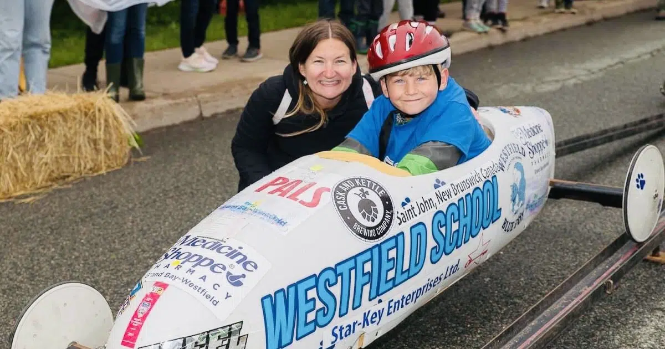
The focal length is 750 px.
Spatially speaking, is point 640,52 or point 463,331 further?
point 640,52

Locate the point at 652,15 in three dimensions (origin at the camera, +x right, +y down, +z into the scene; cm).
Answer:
(562, -280, 1321)

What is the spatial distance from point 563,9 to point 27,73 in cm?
928

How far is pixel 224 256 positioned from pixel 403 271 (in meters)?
0.69

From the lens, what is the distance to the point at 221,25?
11320mm

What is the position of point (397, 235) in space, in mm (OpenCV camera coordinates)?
(223, 211, 2594)

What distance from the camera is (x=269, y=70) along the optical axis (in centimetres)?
815

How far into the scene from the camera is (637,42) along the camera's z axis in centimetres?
1056

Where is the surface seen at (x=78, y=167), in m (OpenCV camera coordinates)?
(-1.88, -0.05, 5.57)

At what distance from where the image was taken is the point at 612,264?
3.28m

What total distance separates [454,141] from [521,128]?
727 mm

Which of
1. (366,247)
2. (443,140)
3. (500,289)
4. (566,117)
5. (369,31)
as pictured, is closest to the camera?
(366,247)

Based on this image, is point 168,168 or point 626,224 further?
point 168,168

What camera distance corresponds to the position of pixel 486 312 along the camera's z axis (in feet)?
11.3

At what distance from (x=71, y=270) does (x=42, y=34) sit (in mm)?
2584

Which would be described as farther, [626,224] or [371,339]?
[626,224]

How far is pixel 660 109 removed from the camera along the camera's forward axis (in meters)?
6.98

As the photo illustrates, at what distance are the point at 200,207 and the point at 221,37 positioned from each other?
227 inches

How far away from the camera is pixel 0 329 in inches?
134

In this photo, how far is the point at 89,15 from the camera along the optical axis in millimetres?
6309

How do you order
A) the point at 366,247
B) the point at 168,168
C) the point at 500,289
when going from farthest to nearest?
1. the point at 168,168
2. the point at 500,289
3. the point at 366,247

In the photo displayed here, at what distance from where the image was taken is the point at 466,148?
3.05 m

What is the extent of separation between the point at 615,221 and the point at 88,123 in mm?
3709
